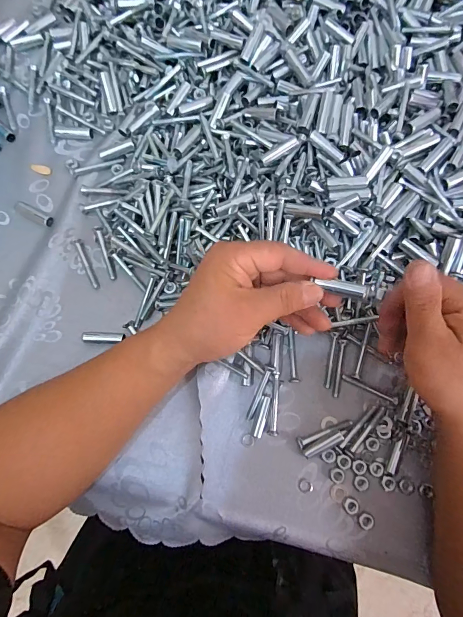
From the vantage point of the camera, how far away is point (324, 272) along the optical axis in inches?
10.80

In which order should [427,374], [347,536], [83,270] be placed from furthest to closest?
[83,270], [347,536], [427,374]

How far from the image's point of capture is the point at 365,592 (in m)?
0.971

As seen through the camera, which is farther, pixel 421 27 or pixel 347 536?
pixel 421 27

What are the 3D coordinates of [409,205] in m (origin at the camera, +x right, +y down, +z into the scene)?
(0.174, -0.100, 0.347)

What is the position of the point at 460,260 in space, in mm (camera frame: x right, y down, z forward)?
(215, -45, 328)

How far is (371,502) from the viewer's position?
1.028 ft

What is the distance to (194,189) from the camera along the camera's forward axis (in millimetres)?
376

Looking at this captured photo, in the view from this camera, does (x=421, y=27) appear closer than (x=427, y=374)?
No

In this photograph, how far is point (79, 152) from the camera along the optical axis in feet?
1.372

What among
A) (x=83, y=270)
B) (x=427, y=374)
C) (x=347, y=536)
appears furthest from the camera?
(x=83, y=270)

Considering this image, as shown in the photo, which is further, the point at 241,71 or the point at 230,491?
the point at 241,71

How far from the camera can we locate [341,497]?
31.7cm

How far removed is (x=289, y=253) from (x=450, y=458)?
0.648 feet

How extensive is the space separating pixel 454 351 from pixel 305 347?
0.141m

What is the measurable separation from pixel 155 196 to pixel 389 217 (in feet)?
0.758

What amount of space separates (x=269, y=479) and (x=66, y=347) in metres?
0.233

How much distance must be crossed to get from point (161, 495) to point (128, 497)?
3.6cm

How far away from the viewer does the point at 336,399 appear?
338 mm

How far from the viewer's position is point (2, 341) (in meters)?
0.361

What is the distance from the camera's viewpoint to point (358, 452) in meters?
0.326

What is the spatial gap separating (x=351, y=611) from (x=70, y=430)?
17.90 inches

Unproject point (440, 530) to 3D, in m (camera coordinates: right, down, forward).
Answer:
(0.173, 0.183, 0.280)
